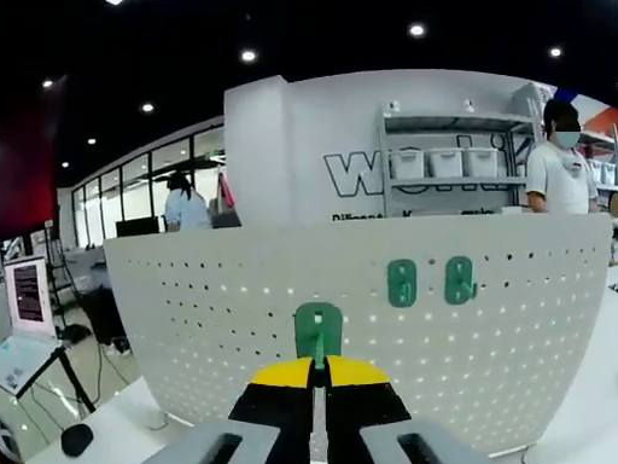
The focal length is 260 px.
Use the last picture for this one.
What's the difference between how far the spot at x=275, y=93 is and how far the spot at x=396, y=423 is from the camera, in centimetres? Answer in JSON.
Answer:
{"value_cm": 232}
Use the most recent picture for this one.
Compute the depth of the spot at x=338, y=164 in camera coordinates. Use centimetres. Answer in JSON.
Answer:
{"value_cm": 254}
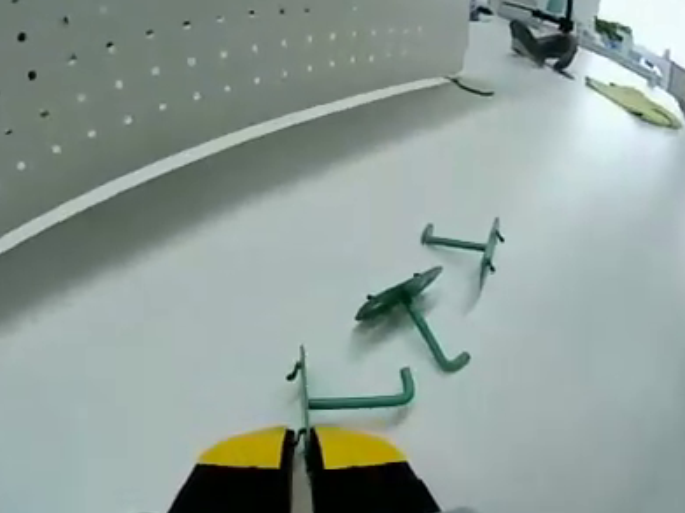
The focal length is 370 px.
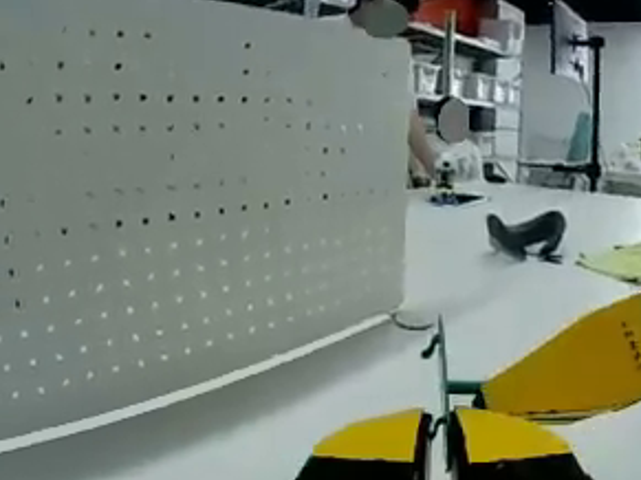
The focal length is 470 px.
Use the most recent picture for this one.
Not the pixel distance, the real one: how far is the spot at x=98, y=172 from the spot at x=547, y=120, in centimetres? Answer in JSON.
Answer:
{"value_cm": 499}
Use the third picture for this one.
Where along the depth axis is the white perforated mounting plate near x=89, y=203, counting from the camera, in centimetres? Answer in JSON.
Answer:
{"value_cm": 35}
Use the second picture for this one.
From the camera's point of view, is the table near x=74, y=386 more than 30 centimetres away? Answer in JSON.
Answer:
{"value": false}
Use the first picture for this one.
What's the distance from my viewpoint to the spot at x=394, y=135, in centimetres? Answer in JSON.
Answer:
{"value_cm": 235}
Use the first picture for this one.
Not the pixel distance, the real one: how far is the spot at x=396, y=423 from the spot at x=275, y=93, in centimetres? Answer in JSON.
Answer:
{"value_cm": 279}
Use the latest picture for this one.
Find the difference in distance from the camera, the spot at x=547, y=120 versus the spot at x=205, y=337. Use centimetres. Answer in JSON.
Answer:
{"value_cm": 399}
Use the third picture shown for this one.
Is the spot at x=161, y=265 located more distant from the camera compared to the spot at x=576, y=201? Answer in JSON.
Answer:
{"value": false}
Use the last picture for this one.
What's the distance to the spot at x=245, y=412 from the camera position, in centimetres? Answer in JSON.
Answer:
{"value_cm": 42}
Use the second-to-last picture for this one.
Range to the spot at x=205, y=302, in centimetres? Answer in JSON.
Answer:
{"value_cm": 16}
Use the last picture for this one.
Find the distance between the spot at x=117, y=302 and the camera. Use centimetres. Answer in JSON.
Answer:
{"value_cm": 38}
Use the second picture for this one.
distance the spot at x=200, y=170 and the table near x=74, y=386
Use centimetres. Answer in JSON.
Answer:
{"value_cm": 17}
